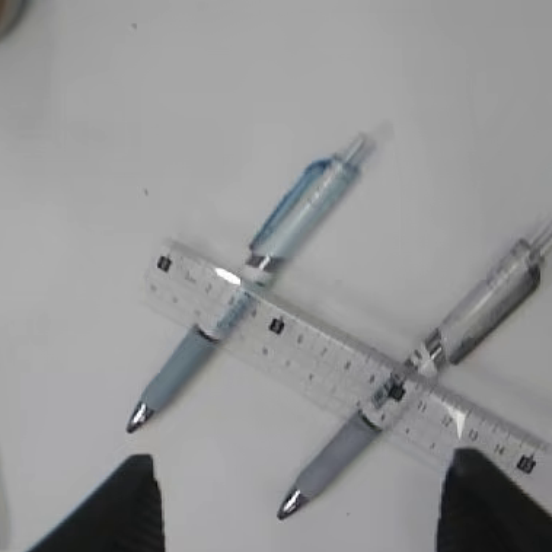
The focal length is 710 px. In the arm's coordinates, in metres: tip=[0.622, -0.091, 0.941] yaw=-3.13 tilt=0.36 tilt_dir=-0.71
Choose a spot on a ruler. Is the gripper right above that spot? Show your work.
Ruler: at (294, 348)
Spot straight below the gripper: (398, 318)
Gap right in the image: about -0.037 m
Gap up in the image: about -0.012 m
Image right, in the arm's axes = (cos(yaw), sin(yaw)) = (cos(-3.13), sin(-3.13)) = (-1.000, -0.012)
Image up, in the arm's axes = (-sin(yaw), cos(yaw)) = (0.012, -1.000)
Move = gap right * image right + gap up * image up = -0.037 * (-1.000, -0.012) + (-0.012) * (0.012, -1.000) = (0.037, 0.012) m
New position = tip + move = (0.622, -0.091) + (0.037, 0.012) = (0.659, -0.079) m
Distance to move = sqrt(0.037^2 + 0.012^2) = 0.039 m
Lined up (within 0.02 m)? 0.039 >= 0.02, so no
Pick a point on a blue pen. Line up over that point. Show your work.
Blue pen: at (326, 178)
Spot straight below the gripper: (398, 318)
Gap right in the image: about -0.026 m
Gap up in the image: about 0.050 m
Image right, in the arm's axes = (cos(yaw), sin(yaw)) = (cos(-3.13), sin(-3.13)) = (-1.000, -0.012)
Image up, in the arm's axes = (-sin(yaw), cos(yaw)) = (0.012, -1.000)
Move = gap right * image right + gap up * image up = -0.026 * (-1.000, -0.012) + 0.050 * (0.012, -1.000) = (0.027, -0.050) m
New position = tip + move = (0.622, -0.091) + (0.027, -0.050) = (0.649, -0.141) m
Distance to move = sqrt(0.027^2 + (-0.050)^2) = 0.057 m
Already lined up (within 0.02 m)? 0.057 >= 0.02, so no
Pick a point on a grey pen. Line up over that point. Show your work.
Grey pen: at (511, 280)
Spot straight below the gripper: (398, 318)
Gap right in the image: about 0.038 m
Gap up in the image: about 0.017 m
Image right, in the arm's axes = (cos(yaw), sin(yaw)) = (cos(-3.13), sin(-3.13)) = (-1.000, -0.012)
Image up, in the arm's axes = (-sin(yaw), cos(yaw)) = (0.012, -1.000)
Move = gap right * image right + gap up * image up = 0.038 * (-1.000, -0.012) + 0.017 * (0.012, -1.000) = (-0.038, -0.017) m
New position = tip + move = (0.622, -0.091) + (-0.038, -0.017) = (0.584, -0.108) m
Distance to move = sqrt((-0.038)^2 + (-0.017)^2) = 0.042 m
Already lined up (within 0.02 m)? 0.042 >= 0.02, so no
